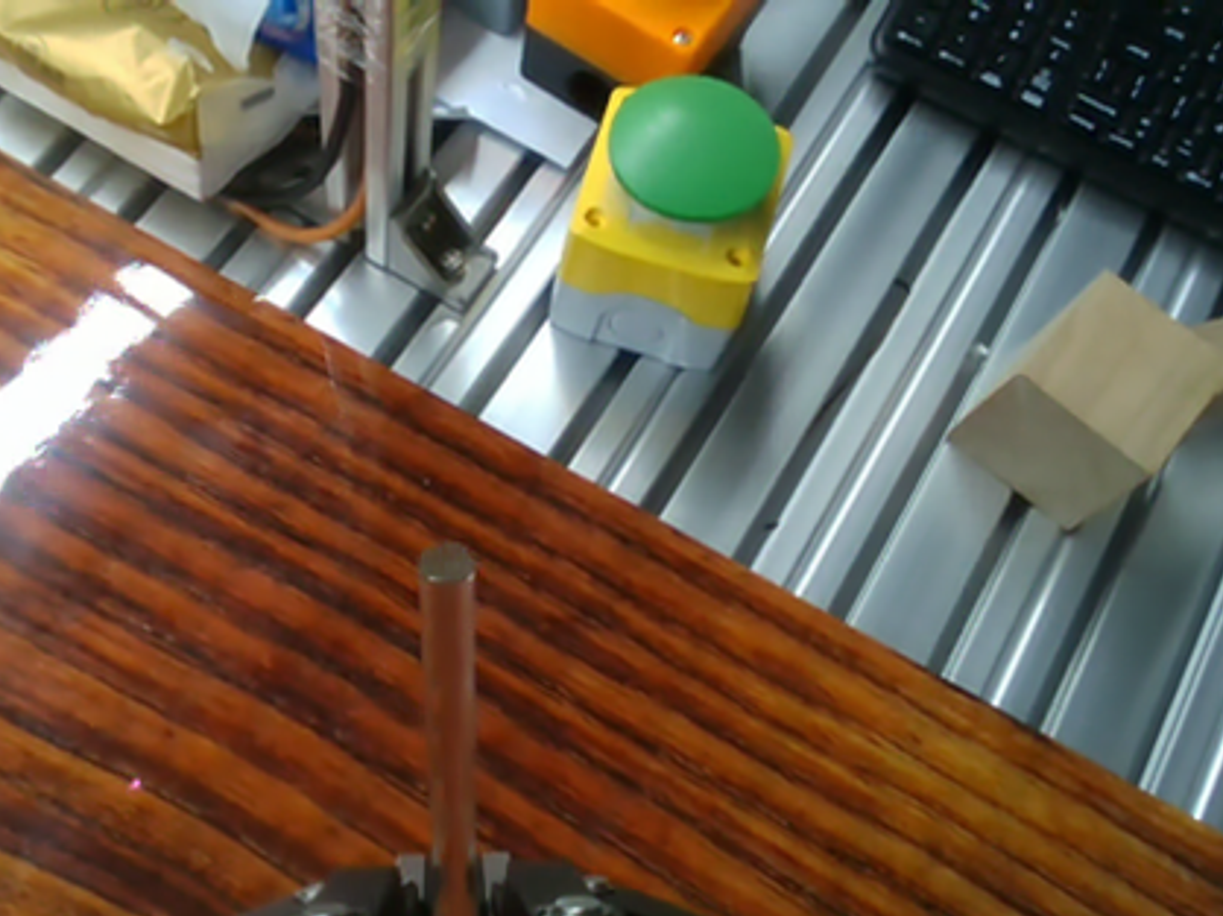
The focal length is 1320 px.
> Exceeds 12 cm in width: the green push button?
no
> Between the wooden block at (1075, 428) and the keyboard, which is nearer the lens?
wooden block
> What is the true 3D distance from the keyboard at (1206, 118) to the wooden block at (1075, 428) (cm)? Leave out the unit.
19.9
